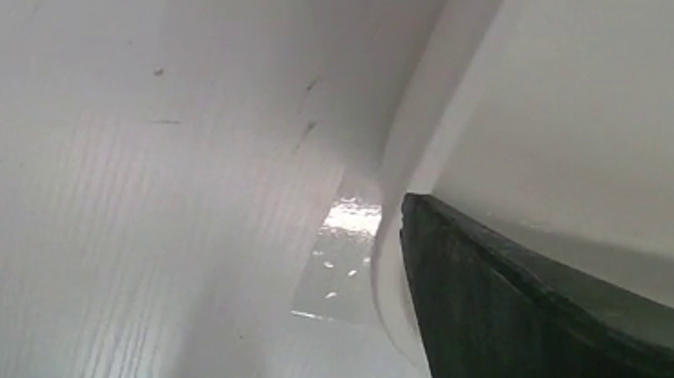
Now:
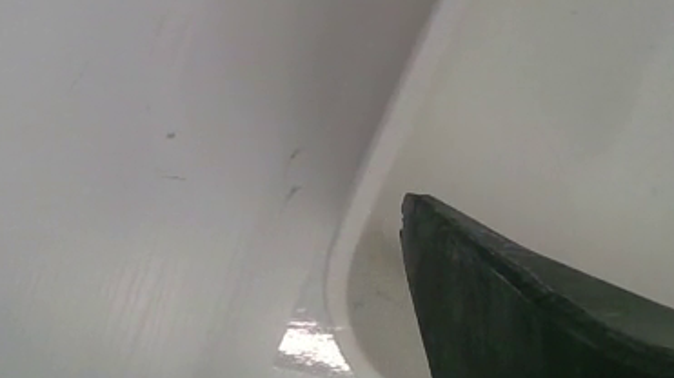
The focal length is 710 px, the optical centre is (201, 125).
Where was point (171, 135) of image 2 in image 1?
[161, 67]
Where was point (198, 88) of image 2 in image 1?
[193, 7]
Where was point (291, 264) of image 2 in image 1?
[308, 206]
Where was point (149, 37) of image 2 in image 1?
out of view
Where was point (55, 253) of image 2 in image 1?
[27, 210]
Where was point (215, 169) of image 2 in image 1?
[216, 105]
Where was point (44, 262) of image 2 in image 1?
[15, 221]
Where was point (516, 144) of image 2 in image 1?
[578, 59]
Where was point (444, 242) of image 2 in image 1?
on the gripper
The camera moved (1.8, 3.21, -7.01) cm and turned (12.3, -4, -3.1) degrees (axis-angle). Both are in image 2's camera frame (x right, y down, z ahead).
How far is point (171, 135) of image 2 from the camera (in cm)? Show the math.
Match in image 1: (161, 67)
Lens distortion: small
Without the rotation = (161, 67) rotated by (-12.3, 4, 3.1) degrees = (210, 219)
Parallax in y = 219 - 135 = 84 px
Pixels from centre = 219 - 125 = 94 px
Depth = (focal length * move down - pixels from centre * move ahead) / parallax = (710 * 3.21 - 94 * (-7.01)) / 84 = (2279.1 - (-658.94)) / 84 = 2938.04 / 84 = 35.0 cm
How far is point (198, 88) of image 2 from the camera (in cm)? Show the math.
Match in image 1: (193, 7)
Lens distortion: small
Without the rotation = (193, 7) rotated by (-12.3, 4, 3.1) degrees = (245, 162)
Parallax in y = 162 - 88 = 74 px
Pixels from centre = 162 - 125 = 37 px
Depth = (focal length * move down - pixels from centre * move ahead) / parallax = (710 * 3.21 - 37 * (-7.01)) / 74 = (2279.1 - (-259.37)) / 74 = 2538.47 / 74 = 34.3 cm
